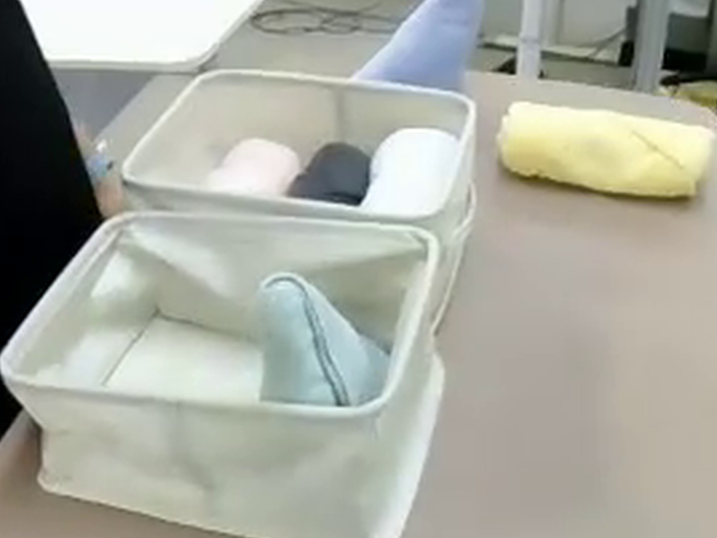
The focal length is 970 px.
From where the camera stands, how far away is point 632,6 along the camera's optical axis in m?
3.82

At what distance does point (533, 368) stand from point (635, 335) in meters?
0.11

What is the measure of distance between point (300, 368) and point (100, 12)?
1.15m

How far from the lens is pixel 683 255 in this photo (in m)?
0.94

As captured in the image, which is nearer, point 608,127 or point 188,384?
point 188,384

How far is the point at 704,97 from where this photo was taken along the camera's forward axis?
2.78 metres

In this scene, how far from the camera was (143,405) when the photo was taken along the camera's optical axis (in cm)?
60.8

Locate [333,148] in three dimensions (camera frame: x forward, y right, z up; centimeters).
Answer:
(93.9, -2.4, 11.8)

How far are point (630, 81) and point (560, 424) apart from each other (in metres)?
3.00

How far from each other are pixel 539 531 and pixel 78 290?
40.2 centimetres

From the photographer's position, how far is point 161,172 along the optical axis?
2.962ft

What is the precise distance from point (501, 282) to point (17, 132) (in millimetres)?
463

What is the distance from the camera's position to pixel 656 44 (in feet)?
7.89

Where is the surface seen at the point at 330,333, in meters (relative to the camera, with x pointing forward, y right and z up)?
(0.601, -0.017, -0.040)

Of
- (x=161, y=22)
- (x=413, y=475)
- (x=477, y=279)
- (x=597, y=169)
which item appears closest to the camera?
(x=413, y=475)

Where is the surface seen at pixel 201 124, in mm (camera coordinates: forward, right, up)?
(967, -157, 148)

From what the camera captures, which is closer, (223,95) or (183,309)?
(183,309)

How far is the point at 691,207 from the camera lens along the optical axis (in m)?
1.02

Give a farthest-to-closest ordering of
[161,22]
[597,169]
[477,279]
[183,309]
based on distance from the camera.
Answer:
[161,22] > [597,169] > [477,279] > [183,309]

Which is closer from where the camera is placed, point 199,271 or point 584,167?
point 199,271

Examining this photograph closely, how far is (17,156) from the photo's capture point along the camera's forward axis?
2.693ft

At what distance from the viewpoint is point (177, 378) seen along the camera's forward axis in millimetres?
788

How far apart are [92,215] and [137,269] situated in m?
0.16
